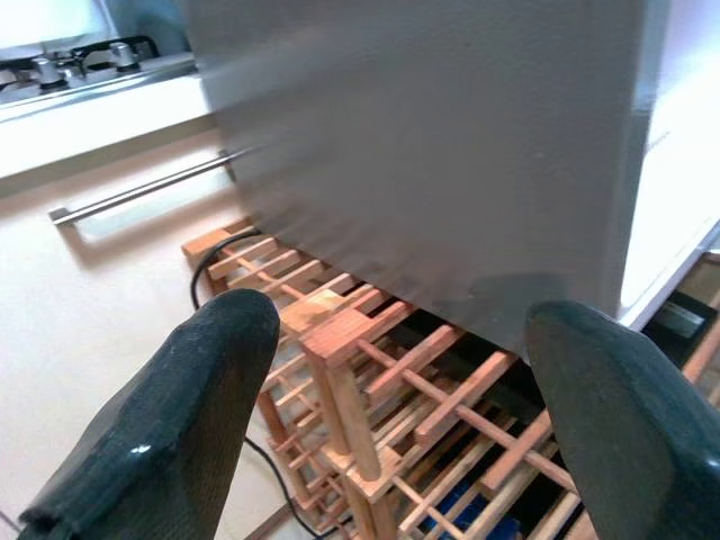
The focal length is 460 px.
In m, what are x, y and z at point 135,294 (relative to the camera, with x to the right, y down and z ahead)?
(-0.254, 0.026, 0.513)

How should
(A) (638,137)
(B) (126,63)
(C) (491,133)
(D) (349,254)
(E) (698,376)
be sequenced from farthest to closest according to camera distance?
(B) (126,63) → (D) (349,254) → (E) (698,376) → (C) (491,133) → (A) (638,137)

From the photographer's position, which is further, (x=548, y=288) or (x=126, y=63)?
(x=126, y=63)

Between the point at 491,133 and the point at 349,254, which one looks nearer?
the point at 491,133

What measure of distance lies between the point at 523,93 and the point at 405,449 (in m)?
0.386

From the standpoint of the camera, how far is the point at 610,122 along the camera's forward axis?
180 mm

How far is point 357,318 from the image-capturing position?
0.360 meters

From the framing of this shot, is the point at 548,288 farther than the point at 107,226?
No

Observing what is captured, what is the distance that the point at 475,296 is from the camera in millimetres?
297

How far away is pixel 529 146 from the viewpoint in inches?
8.32

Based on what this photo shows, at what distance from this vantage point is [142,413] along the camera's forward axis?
0.195 ft

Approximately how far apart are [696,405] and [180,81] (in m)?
0.511

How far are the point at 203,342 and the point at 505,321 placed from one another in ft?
0.796

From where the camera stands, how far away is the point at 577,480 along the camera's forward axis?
3.20 inches

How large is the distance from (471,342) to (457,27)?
20.8cm

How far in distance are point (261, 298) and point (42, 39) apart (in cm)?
80.6

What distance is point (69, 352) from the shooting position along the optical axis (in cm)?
48.8

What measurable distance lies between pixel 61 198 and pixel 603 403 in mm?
498

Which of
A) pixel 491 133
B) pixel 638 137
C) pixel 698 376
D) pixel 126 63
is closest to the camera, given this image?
pixel 638 137

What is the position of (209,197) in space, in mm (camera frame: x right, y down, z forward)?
(-176, -85, 531)

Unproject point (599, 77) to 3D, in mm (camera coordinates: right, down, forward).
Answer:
(92, -75, 175)

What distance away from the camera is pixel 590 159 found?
0.634 ft

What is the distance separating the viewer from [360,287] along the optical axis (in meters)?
0.420
